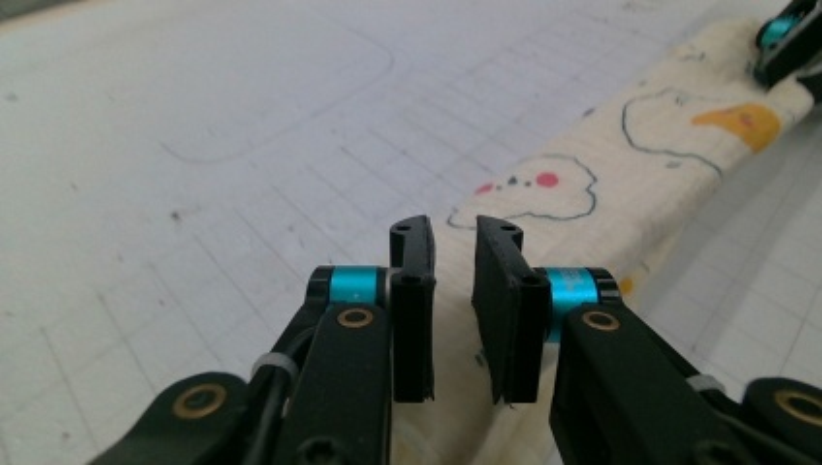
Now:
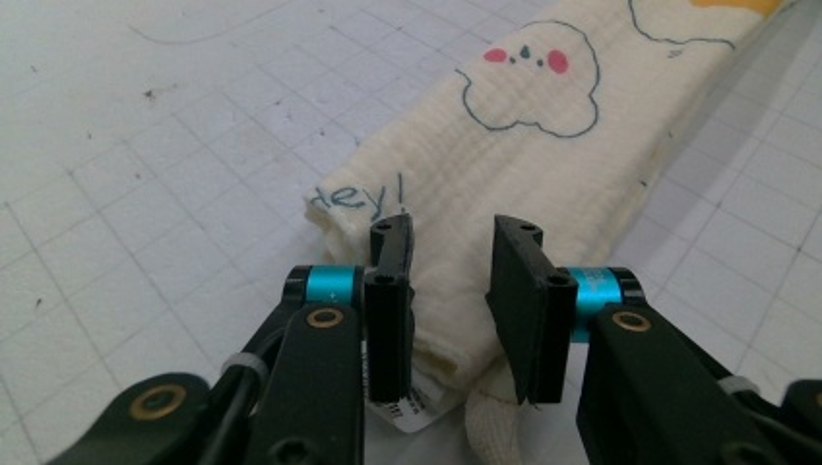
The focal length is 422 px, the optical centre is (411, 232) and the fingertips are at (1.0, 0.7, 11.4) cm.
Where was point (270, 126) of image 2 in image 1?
[283, 253]
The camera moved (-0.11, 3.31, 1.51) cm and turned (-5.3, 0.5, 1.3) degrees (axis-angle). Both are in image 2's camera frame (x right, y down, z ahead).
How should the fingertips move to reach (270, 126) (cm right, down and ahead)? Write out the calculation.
Same point in image 1: (283, 253)
Lens distortion: small
Without the rotation = (283, 253) rotated by (5.3, -0.5, -1.3) degrees = (279, 217)
Disparity in y = 217 - 126 = 91 px
Pixels from centre = 217 - 232 = -15 px
Depth = (focal length × move down - pixels from centre × move ahead) / disparity = (422 × 3.31 - (-15) × 1.51) / 91 = (1396.82 - (-22.65)) / 91 = 1419.47 / 91 = 15.6 cm
Right of the camera = (x - centre x) × depth / focal length = (270 - 411) × 15.6 / 422 = -5.2 cm
Down from the camera = (y - centre y) × depth / focal length = (126 - 232) × 15.6 / 422 = -3.9 cm
From the fingertips = (right, down, depth) - fingertips = (-5.2, -3.9, 15.6) - (1.0, 0.7, 11.4) = (-6.2, -4.6, 4.2) cm
Between the fingers? no
